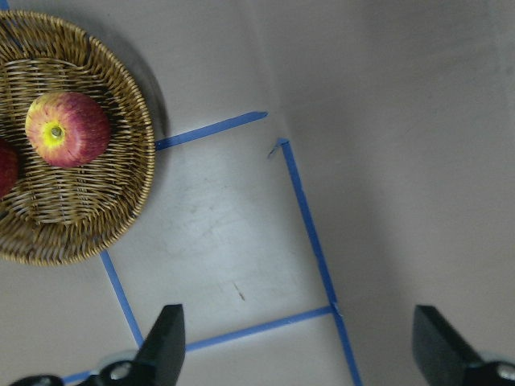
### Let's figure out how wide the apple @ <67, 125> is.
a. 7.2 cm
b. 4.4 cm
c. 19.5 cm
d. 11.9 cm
a. 7.2 cm

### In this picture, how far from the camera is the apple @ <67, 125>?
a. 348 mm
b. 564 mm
a. 348 mm

